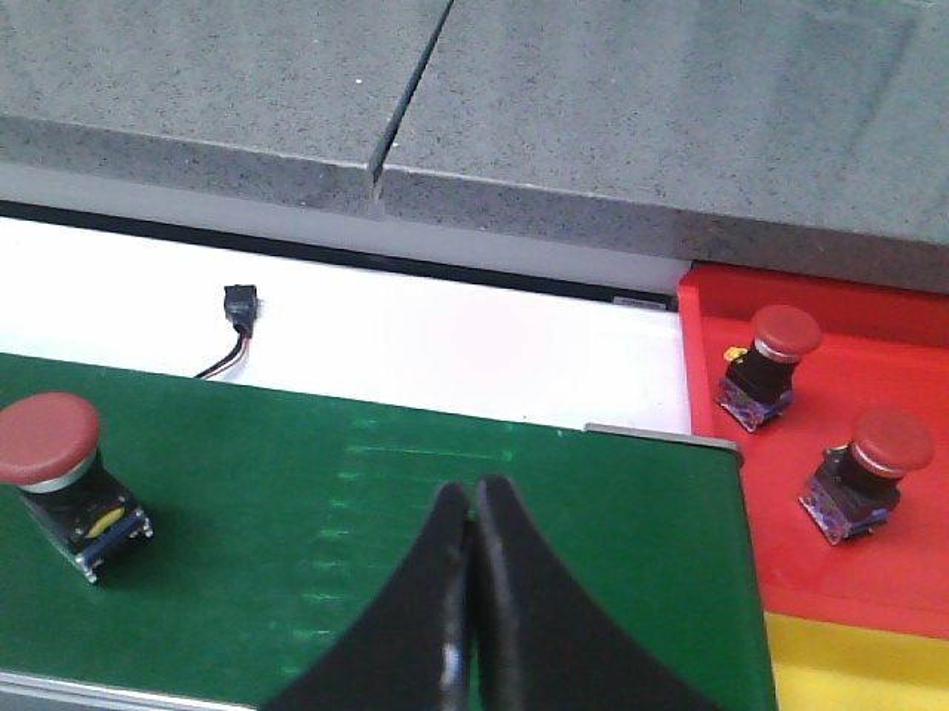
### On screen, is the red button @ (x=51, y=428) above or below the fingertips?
above

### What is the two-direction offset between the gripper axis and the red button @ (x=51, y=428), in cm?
left by 15.7; down by 5.5

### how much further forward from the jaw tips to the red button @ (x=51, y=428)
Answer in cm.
14.1

